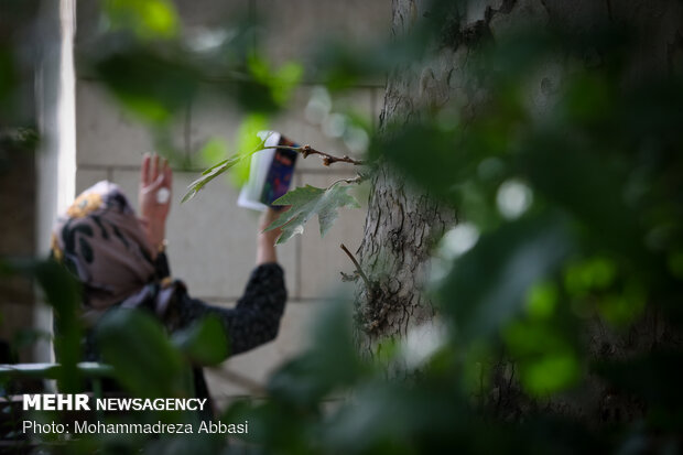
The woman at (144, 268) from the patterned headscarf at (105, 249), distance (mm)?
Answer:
120 mm
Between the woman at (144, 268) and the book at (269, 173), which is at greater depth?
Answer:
the woman
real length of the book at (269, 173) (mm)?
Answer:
159 mm
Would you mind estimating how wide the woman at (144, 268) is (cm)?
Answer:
50.8 cm
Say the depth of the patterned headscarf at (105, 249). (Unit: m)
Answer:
2.827 m
